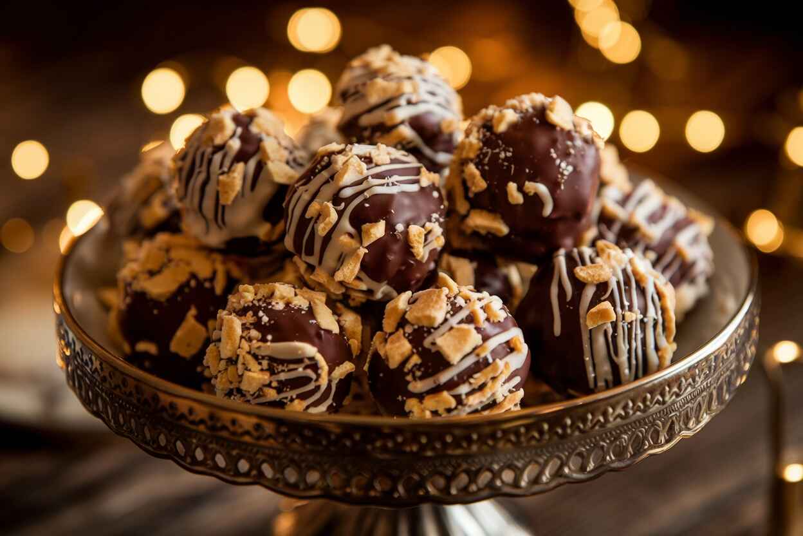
The distance from the camera to the chocolate truffle @ [656, 230] is 29.3 cm.
The overall length of the chocolate truffle @ [656, 230] works out to 3.7 cm.
